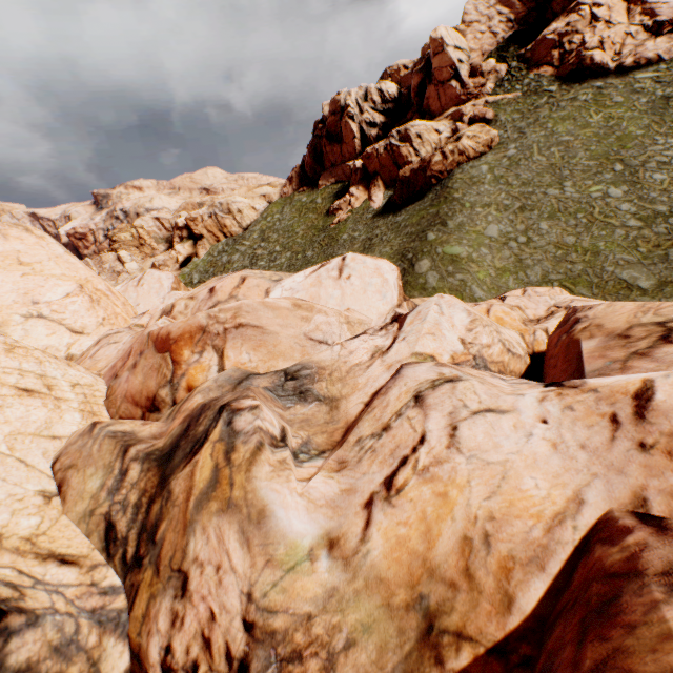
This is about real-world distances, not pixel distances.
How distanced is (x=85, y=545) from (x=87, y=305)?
1457cm

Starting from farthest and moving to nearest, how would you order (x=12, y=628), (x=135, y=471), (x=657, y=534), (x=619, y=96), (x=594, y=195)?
1. (x=619, y=96)
2. (x=594, y=195)
3. (x=135, y=471)
4. (x=12, y=628)
5. (x=657, y=534)

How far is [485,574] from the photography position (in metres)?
4.39

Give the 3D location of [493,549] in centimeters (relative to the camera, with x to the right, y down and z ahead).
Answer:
(212, 287, 453)

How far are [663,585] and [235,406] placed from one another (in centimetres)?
642

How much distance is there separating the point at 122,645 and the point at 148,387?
5.97 m

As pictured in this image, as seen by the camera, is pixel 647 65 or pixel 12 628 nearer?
pixel 12 628

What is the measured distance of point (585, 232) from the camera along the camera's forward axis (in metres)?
24.0

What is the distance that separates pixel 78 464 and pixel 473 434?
8736mm

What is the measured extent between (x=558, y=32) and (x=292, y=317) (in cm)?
4879

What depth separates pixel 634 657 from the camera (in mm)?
2730

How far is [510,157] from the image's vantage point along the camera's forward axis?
31656 millimetres

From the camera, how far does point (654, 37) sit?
33.0 m

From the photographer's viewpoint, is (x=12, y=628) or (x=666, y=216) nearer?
(x=12, y=628)

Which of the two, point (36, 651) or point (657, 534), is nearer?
point (657, 534)

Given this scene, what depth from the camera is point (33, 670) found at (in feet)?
15.2

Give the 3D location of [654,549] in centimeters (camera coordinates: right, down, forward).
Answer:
(344, 231, 364)

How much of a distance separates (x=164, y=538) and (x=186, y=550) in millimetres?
743

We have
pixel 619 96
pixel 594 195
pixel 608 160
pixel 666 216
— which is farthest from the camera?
pixel 619 96

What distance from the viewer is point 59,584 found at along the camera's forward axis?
5.98 metres

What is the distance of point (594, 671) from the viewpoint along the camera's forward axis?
2.82 m

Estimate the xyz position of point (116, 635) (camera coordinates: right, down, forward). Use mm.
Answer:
(-3744, 5084, 5719)

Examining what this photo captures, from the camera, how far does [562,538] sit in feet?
14.6
